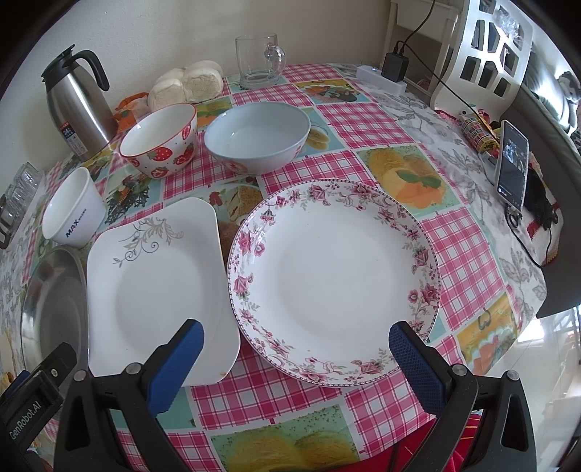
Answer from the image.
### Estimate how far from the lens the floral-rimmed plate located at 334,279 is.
It's roughly 19.7 cm from the lens.

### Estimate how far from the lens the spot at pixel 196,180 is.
It's roughly 24.8 cm from the lens.

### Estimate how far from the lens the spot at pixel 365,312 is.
It's roughly 18.3 cm from the lens.

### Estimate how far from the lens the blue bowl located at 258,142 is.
It's roughly 23.6 cm from the lens.

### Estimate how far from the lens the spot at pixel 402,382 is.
It's roughly 15.7 cm from the lens.

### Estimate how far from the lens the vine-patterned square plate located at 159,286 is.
It's roughly 18.8 cm from the lens.

